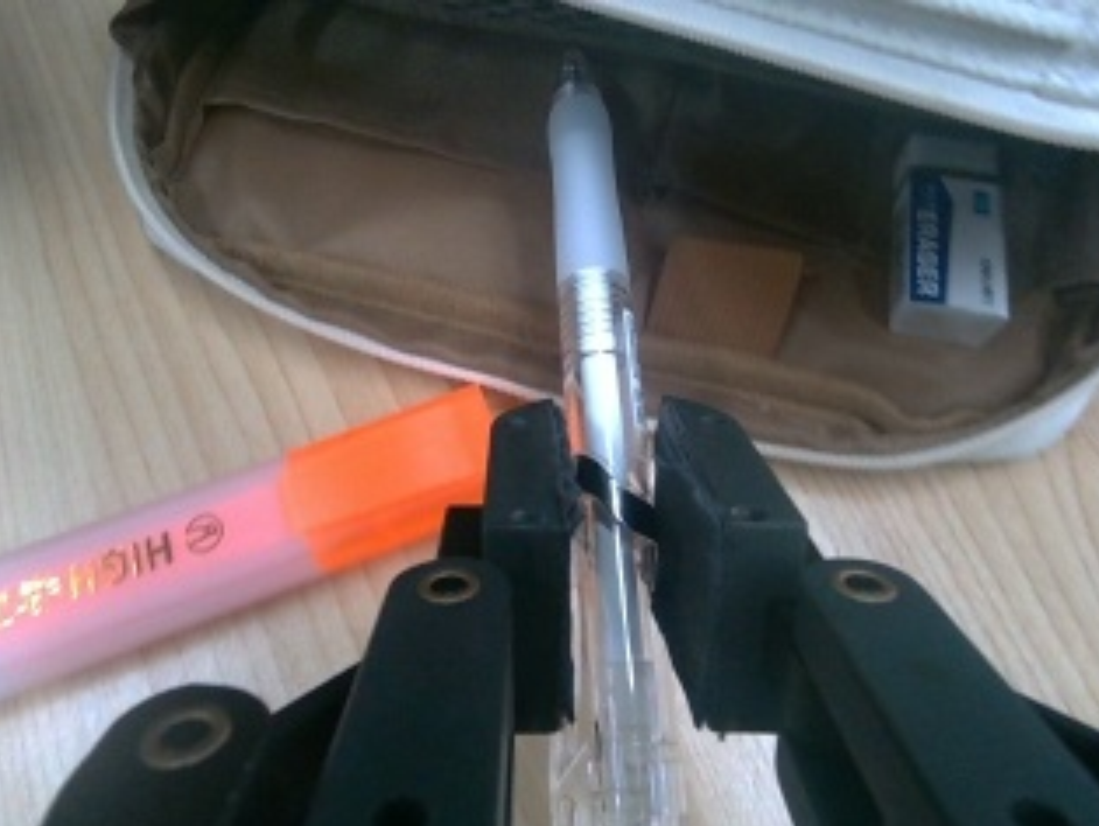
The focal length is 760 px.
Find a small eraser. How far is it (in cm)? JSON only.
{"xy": [729, 281], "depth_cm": 14.4}
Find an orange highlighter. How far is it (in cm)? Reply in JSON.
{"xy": [61, 603], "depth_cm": 13.2}
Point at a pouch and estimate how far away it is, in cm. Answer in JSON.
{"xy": [327, 131], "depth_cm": 17.2}
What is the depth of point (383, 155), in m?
0.170
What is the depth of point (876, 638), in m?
0.061
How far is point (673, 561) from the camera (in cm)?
8.3
